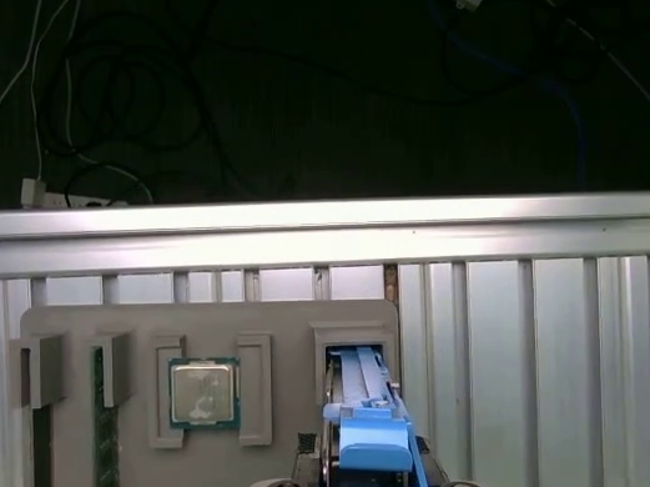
Looking at the processor chip, how wide is it, in centimeters? -> 3.6 centimetres
Distance, the processor chip at pixel [203, 393] to the grey holder tray at pixel [66, 321], in centimeters? -> 8.7 centimetres
Estimate depth: the disk. Measure in centimeters. -> 19.0 centimetres
